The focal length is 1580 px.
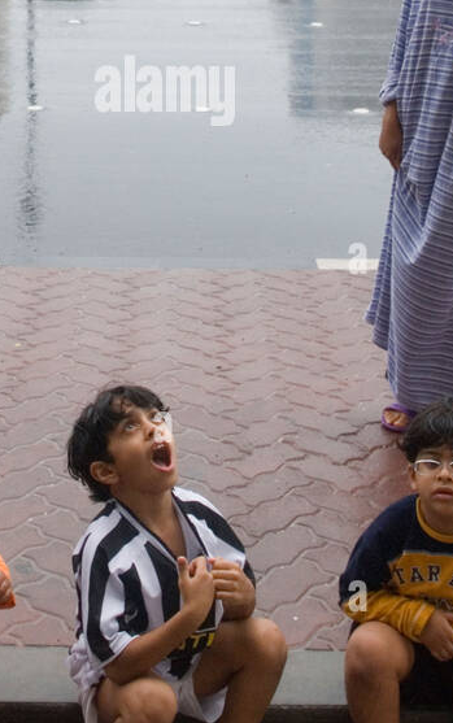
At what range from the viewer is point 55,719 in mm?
3459

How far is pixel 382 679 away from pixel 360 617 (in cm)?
15

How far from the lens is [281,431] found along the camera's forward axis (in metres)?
4.91

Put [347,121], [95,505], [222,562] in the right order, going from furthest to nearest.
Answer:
1. [347,121]
2. [95,505]
3. [222,562]

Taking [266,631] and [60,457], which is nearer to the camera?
[266,631]

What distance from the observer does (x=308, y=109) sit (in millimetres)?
9867

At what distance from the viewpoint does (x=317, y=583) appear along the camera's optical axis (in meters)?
4.03

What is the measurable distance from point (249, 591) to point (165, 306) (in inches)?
112

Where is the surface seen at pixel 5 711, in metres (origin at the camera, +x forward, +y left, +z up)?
(3.45, 0.47, -0.73)

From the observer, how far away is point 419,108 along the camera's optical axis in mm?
4458

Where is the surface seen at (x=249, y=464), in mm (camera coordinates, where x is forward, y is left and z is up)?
(4663, -66, -293)

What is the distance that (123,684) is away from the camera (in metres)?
3.23

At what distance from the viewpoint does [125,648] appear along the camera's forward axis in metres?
3.20

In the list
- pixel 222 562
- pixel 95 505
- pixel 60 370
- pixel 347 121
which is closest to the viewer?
pixel 222 562

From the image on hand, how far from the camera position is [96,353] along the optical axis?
548 centimetres

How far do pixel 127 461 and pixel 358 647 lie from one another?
24.5 inches

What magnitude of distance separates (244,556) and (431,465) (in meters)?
0.44

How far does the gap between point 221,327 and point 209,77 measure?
17.1ft

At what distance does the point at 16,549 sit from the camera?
411 cm

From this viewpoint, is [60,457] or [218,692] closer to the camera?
[218,692]

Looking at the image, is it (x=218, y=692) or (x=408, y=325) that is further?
(x=408, y=325)

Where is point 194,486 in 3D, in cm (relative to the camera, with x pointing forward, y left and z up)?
(448, 9, -34)

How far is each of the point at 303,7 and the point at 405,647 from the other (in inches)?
443
